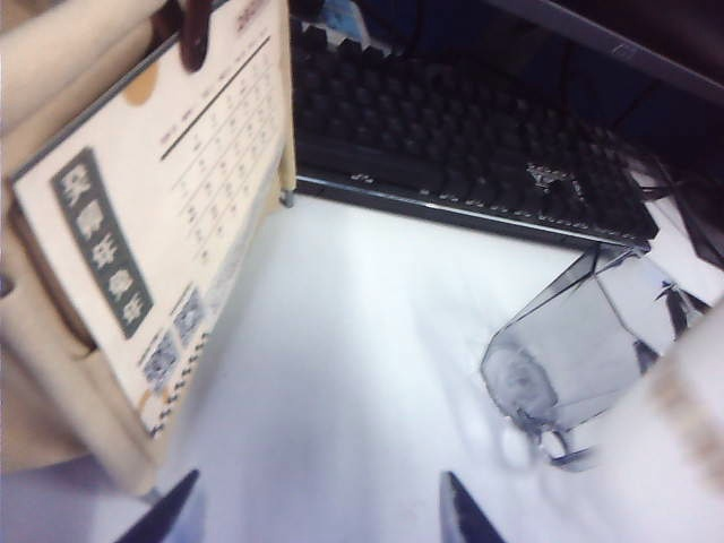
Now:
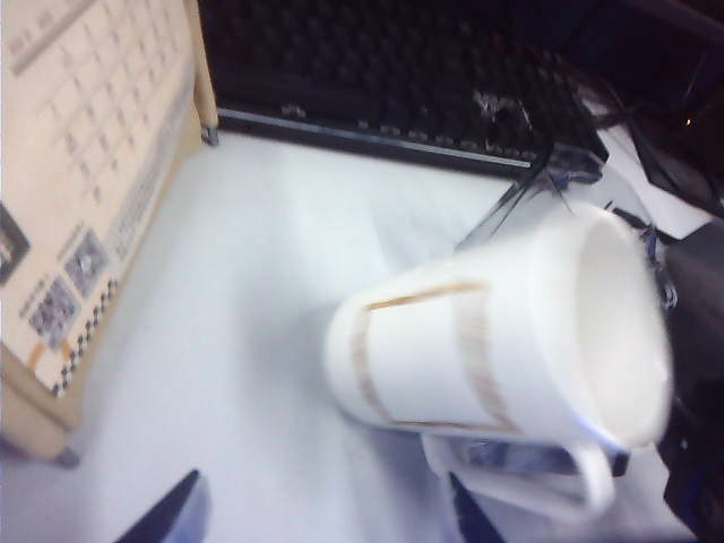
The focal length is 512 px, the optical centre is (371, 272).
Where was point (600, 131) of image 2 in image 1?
[647, 203]
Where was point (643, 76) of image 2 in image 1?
[691, 151]
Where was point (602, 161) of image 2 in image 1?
[652, 236]
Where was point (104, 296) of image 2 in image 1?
[198, 347]
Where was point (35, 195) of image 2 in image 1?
[162, 259]
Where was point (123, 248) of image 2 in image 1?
[217, 303]
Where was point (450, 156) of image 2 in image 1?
[504, 224]
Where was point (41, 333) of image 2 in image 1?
[150, 380]
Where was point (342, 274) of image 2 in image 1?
[399, 333]
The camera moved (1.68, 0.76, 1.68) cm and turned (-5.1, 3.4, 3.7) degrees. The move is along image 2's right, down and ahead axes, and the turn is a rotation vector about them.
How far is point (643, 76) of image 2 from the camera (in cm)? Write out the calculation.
Match in image 1: (691, 151)
Lens distortion: small
Corrected for the turn = (691, 151) rotated by (5.1, -3.4, -3.7) degrees = (648, 87)
Shift in y = 87 - 76 = 11 px
Pixels from centre = 87 - 272 = -185 px
Depth = (focal length * move down - pixels from centre * move ahead) / shift = (512 * 0.76 - (-185) * 1.68) / 11 = (389.12 - (-310.8)) / 11 = 699.92 / 11 = 63.6 cm
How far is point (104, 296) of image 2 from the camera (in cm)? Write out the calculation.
Match in image 1: (198, 347)
Lens distortion: small
Corrected for the turn = (198, 347) rotated by (5.1, -3.4, -3.7) degrees = (169, 314)
Shift in x = 169 - 104 = 65 px
Pixels from centre = 169 - 371 = -202 px
Depth = (focal length * move right - pixels from centre * move ahead) / shift = (512 * 1.68 - (-202) * 1.68) / 65 = (860.16 - (-339.36)) / 65 = 1199.52 / 65 = 18.5 cm
